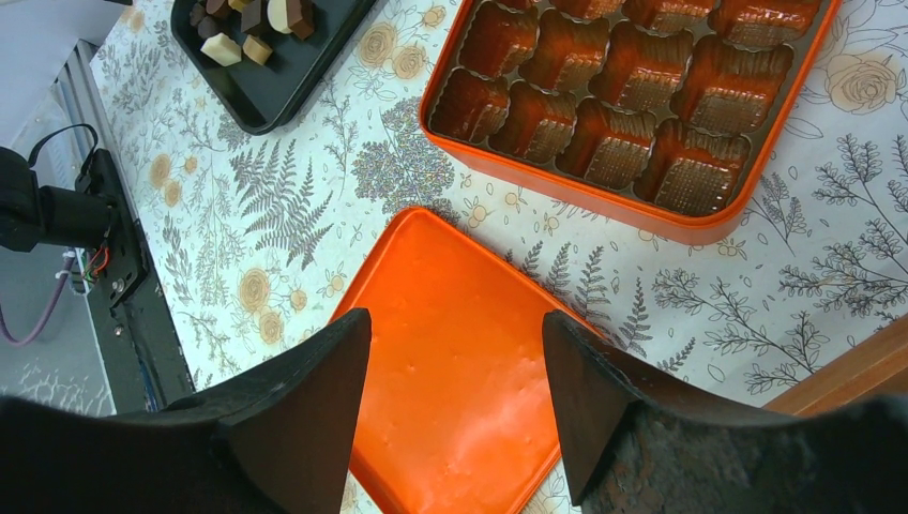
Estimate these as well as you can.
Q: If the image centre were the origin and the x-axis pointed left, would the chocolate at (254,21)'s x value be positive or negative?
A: positive
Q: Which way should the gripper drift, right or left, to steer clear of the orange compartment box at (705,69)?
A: left
